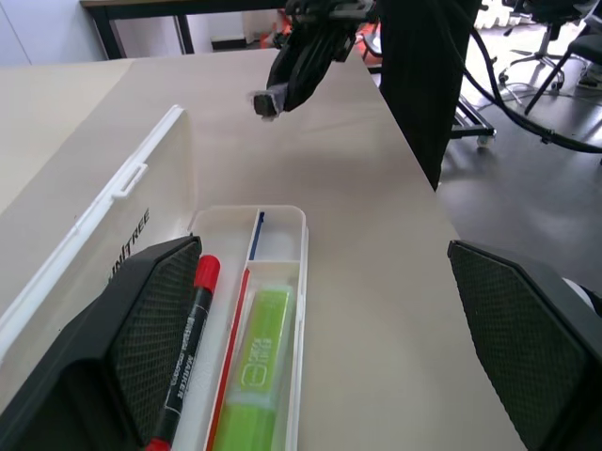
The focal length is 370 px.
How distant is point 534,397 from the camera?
0.219 feet

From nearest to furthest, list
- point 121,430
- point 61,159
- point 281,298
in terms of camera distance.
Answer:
point 121,430
point 281,298
point 61,159

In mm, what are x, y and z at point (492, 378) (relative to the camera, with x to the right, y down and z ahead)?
(41, 33, 80)

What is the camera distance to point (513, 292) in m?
0.074

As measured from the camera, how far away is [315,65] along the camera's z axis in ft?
0.964

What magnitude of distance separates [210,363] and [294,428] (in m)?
0.061

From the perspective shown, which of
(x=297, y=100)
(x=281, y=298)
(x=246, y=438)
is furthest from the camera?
(x=297, y=100)

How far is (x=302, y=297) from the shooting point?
0.760 ft

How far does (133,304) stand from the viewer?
0.210 ft

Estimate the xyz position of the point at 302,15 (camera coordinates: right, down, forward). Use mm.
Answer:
(1, -169, 295)

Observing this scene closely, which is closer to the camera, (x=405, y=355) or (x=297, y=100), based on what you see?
(x=405, y=355)

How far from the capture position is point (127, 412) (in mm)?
62

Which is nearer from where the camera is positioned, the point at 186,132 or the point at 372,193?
the point at 186,132

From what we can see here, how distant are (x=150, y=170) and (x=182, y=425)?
0.436 ft

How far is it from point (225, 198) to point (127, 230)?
5.34 inches

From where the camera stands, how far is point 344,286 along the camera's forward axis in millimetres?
246

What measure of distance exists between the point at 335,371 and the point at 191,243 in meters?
0.135

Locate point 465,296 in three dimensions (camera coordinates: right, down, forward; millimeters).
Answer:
(42, 18, 95)

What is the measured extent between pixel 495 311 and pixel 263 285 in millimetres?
177

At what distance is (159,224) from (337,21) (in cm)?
20.9

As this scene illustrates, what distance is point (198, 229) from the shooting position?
286 mm

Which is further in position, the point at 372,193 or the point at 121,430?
the point at 372,193

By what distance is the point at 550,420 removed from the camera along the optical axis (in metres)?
0.063
